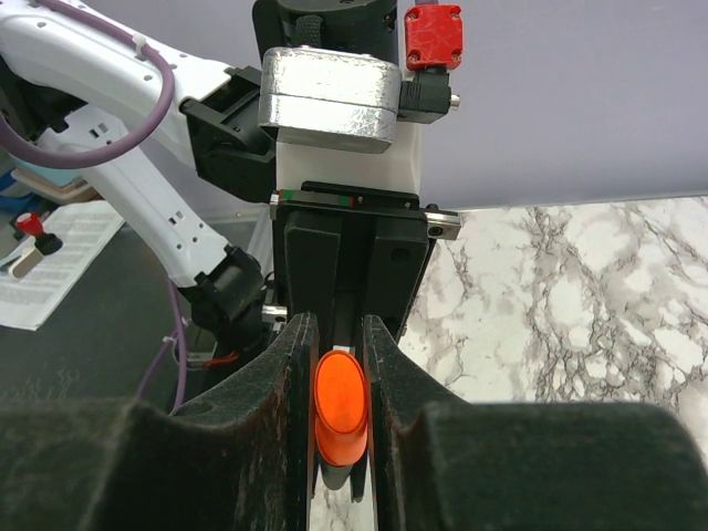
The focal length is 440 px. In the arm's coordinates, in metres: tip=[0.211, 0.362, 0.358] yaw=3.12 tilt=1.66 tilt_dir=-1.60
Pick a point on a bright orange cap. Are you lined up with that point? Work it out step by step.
Bright orange cap: pixel (340, 398)
Going straight down, the gripper lands: below the image
Offset right in the image: about 0.002 m
Offset up in the image: about -0.032 m, ignoring height (the point only appears above the landing spot because of the viewpoint)
Image right, in the arm's axes = (cos(yaw), sin(yaw)) = (cos(3.12), sin(3.12)) = (-1.000, 0.022)
Image up, in the arm's axes = (-sin(yaw), cos(yaw)) = (-0.022, -1.000)
Move = offset right * image right + offset up * image up = 0.002 * (-1.000, 0.022) + (-0.032) * (-0.022, -1.000) = (-0.001, 0.032) m
Goal = tip + move = (0.211, 0.362) + (-0.001, 0.032) = (0.210, 0.394) m
Length of the move = sqrt((-0.001)^2 + 0.032^2) = 0.032 m
Lined up (within 0.02 m)? 0.032 >= 0.02, so no
